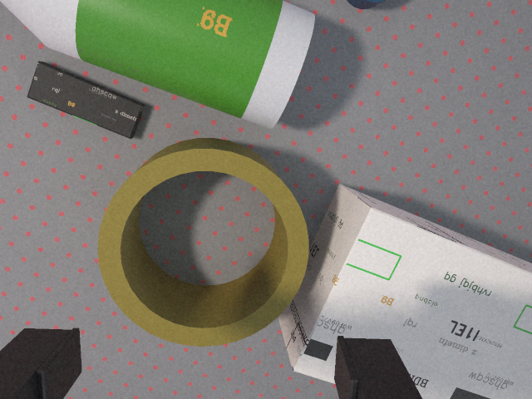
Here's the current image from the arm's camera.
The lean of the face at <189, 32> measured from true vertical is 86 deg.
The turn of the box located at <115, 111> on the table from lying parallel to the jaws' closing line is 22 deg.
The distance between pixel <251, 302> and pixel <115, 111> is 5 inches.
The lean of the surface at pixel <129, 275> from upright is 1 deg.
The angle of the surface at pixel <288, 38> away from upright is 70 deg.
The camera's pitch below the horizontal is 75 deg.
